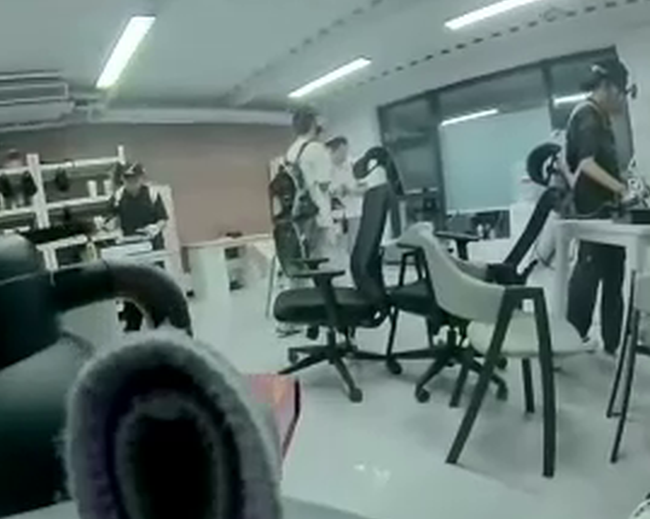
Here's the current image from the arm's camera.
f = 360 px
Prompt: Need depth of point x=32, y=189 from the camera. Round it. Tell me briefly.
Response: In this image, the depth of point x=32, y=189 is roughly 10 feet.

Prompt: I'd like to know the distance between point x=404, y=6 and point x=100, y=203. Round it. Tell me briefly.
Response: The direct distance between point x=404, y=6 and point x=100, y=203 works out to 12 feet.

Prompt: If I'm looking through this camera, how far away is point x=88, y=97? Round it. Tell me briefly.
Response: Along the camera's viewing axis, point x=88, y=97 is 12 feet out.

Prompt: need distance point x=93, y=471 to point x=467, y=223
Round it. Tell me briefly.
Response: Going straight from point x=93, y=471 to point x=467, y=223 covers 19 feet.

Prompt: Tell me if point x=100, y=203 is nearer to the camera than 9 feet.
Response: no

